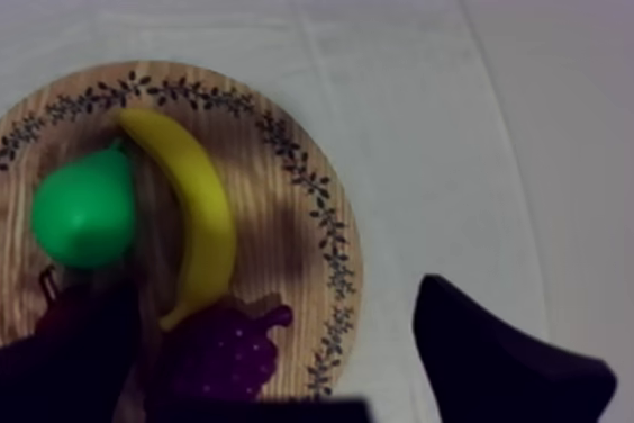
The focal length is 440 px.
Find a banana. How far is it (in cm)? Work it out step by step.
Pixel: (195, 215)
Opposite edges: (165, 114), (204, 307)
Size in the image = √((204 - 165)² + (307 - 114)²) = 197 px
Real size ≈ 12.9 cm
Depth = focal length · real size / size in the image = 440 · 12.9 / 197 = 28.8 cm
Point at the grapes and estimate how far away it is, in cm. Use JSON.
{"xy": [224, 353], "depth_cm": 24.9}
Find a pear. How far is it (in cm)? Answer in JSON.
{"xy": [84, 215], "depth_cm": 21.7}
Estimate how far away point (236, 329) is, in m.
0.256
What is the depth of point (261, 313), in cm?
29.9
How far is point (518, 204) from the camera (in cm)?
41.1
